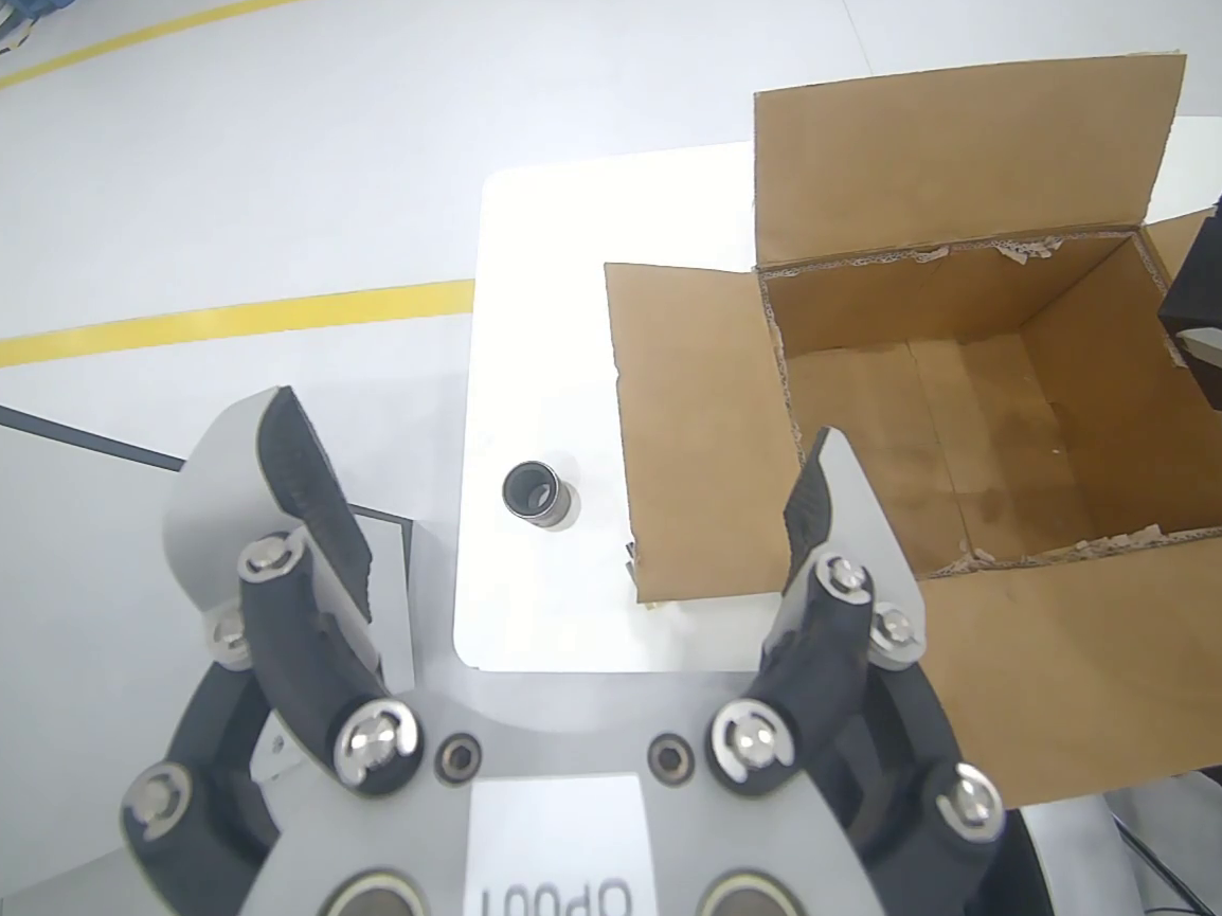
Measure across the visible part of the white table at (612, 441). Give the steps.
Physical size ≈ 58.4 cm
Edge pixels: (607, 158), (617, 672)
Apparent size = √((617 - 607)² + (672 - 158)²) = 514 px
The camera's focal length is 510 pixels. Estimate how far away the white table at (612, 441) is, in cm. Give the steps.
Distance = focal length · physical size / apparent size = 510 · 58.4 / 514 = 57.9 cm
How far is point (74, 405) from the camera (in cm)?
133.7
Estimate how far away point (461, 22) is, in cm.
170.3
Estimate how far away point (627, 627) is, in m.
0.463
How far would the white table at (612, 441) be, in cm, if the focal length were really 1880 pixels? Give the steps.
Distance = focal length · physical size / apparent size = 1880 · 58.4 / 514 = 213.6 cm
